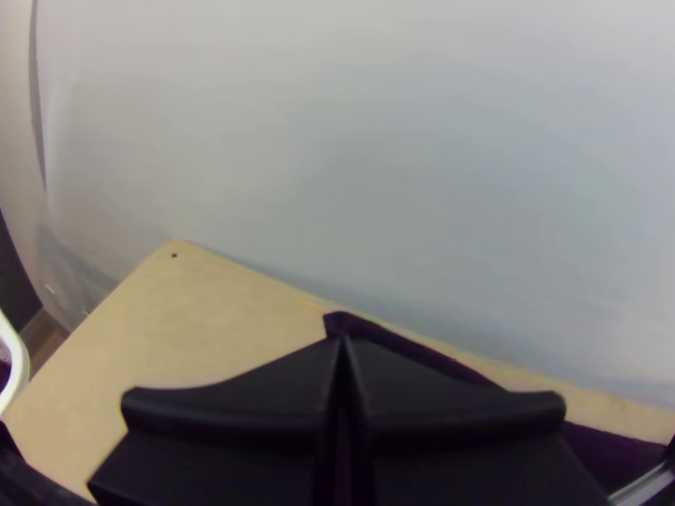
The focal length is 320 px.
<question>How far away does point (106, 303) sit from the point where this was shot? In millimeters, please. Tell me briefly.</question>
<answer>Along the camera's viewing axis, point (106, 303) is 256 millimeters out.</answer>
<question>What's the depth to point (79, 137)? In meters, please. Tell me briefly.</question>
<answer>The depth of point (79, 137) is 0.310 meters.</answer>
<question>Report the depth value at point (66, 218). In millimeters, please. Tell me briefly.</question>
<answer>Looking through the camera, point (66, 218) is about 420 millimeters away.</answer>
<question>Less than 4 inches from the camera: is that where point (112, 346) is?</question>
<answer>no</answer>
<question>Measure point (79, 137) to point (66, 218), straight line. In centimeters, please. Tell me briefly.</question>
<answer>Point (66, 218) lies at a distance from point (79, 137) of about 19.7 centimeters.</answer>
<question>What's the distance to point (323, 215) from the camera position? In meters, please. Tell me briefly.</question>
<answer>In this image, the depth of point (323, 215) is roughly 0.289 meters.</answer>
